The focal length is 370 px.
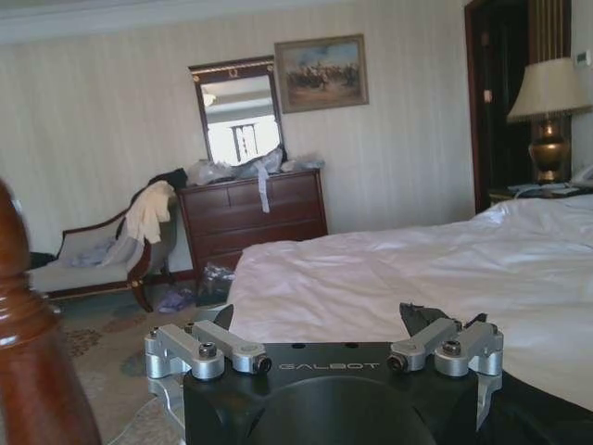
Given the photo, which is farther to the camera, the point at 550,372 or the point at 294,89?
the point at 294,89

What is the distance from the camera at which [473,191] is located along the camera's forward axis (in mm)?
3659

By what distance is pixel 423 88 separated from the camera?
3.472 meters

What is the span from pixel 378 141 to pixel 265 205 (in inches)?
52.61

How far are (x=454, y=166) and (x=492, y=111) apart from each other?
0.590 metres

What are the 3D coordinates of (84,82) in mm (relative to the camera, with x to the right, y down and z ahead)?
(-1900, -1281, 3221)

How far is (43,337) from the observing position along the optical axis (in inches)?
17.86

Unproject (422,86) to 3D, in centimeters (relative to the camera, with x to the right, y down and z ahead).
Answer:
(118.7, -133.8, 346.8)

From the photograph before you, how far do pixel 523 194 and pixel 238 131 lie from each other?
2335 mm

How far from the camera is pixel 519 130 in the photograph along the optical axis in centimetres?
334.8

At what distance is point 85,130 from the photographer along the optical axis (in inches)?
129.31

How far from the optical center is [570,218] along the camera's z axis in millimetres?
1208

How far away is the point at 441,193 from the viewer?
365.4 centimetres

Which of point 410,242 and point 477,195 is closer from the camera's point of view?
point 410,242

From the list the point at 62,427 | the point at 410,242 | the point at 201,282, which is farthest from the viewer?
the point at 201,282

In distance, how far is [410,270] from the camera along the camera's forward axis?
106.5cm

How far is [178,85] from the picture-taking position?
3.285 meters

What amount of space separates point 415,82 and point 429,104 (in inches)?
9.58

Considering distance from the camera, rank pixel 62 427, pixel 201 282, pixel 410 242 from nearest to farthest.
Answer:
1. pixel 62 427
2. pixel 410 242
3. pixel 201 282

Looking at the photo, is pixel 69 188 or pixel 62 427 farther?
pixel 69 188

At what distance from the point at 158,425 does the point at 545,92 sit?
267.6cm

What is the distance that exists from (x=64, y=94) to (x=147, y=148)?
2.779 feet

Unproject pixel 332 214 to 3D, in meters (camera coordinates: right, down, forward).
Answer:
(0.331, -0.122, 3.594)
